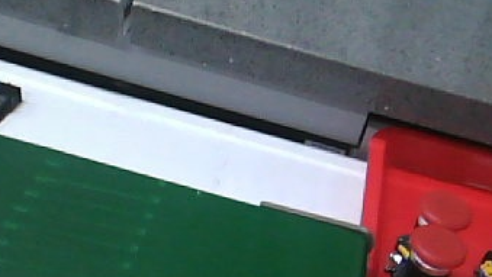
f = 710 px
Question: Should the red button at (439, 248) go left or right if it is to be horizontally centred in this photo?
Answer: left

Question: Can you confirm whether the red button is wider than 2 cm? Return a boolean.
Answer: true

